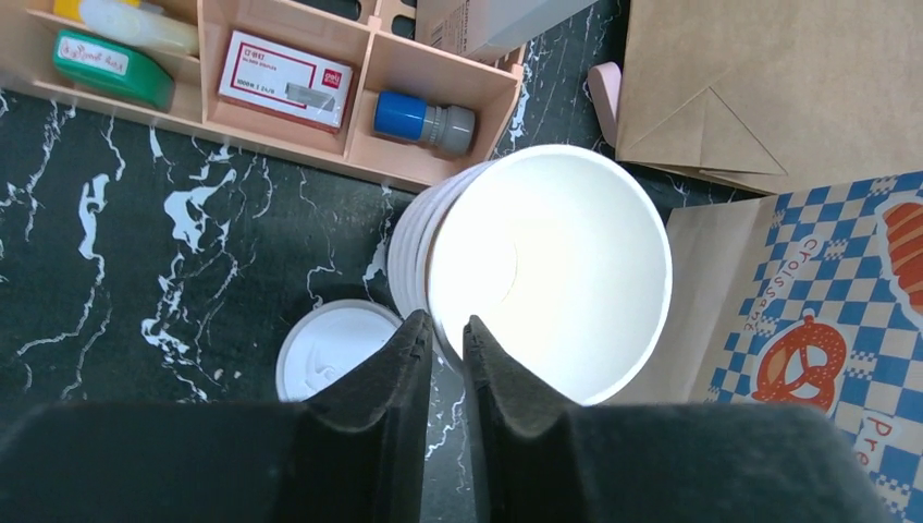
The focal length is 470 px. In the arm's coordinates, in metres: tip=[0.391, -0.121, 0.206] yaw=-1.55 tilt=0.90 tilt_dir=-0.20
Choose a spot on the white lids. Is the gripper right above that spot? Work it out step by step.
White lids: at (327, 355)
Where the gripper would land: (445, 322)
Offset right in the picture ≈ -0.035 m
Offset up in the picture ≈ -0.039 m
Picture right, in the arm's axes = (cos(yaw), sin(yaw)) = (cos(-1.55), sin(-1.55)) = (0.021, -1.000)
Picture up, in the arm's axes = (-sin(yaw), cos(yaw)) = (1.000, 0.021)
Move = offset right × picture right + offset up × picture up = -0.035 × (0.021, -1.000) + (-0.039) × (1.000, 0.021) = (-0.040, 0.034) m
New position = tip + move = (0.391, -0.121) + (-0.040, 0.034) = (0.351, -0.087) m
Distance to move = √((-0.040)² + 0.034²) = 0.052 m
Lined up (within 0.02 m)? 0.052 ≥ 0.02, so no
